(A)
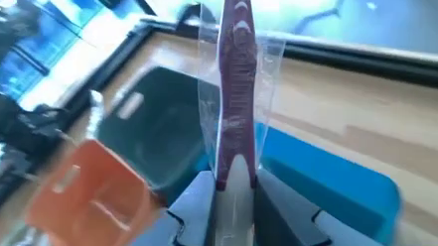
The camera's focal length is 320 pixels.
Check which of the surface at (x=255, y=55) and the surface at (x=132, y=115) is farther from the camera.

The surface at (x=132, y=115)

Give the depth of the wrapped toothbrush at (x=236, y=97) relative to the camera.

~4 inches

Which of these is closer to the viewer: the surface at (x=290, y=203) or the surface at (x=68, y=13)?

The surface at (x=290, y=203)

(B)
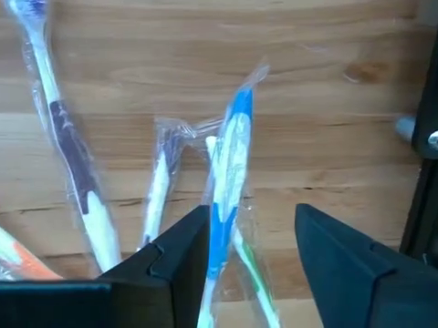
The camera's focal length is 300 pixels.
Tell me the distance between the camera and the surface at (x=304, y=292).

~8 inches

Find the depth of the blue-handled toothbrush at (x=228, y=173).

~6 inches

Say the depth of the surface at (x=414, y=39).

~6 inches

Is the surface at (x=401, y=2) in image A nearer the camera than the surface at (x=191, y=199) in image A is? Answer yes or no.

No

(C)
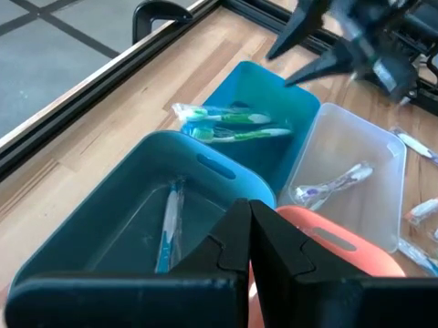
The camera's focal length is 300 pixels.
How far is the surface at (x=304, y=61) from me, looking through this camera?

~23 inches

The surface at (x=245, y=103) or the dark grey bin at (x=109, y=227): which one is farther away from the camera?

The surface at (x=245, y=103)

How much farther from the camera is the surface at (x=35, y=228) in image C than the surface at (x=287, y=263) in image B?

4 inches

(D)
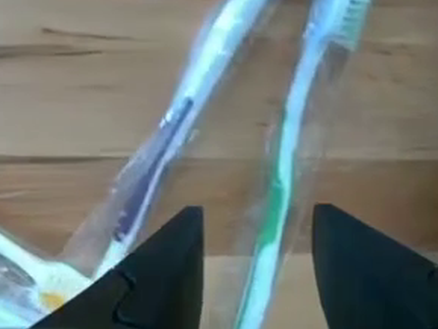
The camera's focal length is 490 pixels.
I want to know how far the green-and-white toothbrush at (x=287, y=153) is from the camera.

~7 inches

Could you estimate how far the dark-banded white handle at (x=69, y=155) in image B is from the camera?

~7 inches

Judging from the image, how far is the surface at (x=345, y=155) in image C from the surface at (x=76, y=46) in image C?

~68 inches

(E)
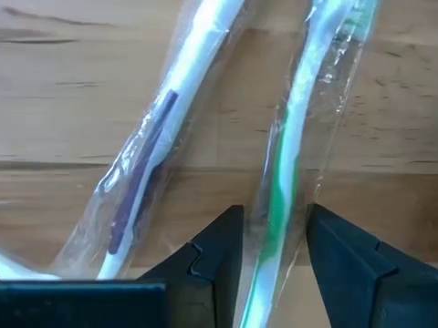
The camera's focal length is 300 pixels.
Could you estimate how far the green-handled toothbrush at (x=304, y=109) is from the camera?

~4 inches

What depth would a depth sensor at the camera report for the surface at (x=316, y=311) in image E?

~5 inches

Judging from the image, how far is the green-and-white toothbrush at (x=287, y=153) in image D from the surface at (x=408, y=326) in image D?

~4 inches

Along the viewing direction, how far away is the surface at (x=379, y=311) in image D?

~3 inches

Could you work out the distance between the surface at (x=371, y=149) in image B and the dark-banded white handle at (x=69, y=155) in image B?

~7 inches

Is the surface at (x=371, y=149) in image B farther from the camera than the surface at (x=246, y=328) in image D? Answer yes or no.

No

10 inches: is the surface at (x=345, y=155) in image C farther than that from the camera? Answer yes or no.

Yes

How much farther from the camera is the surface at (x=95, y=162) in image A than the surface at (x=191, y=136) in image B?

13 inches

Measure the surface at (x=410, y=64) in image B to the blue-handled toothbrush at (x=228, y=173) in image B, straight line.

~5 inches

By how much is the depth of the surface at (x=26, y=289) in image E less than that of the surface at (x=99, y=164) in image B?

5 inches

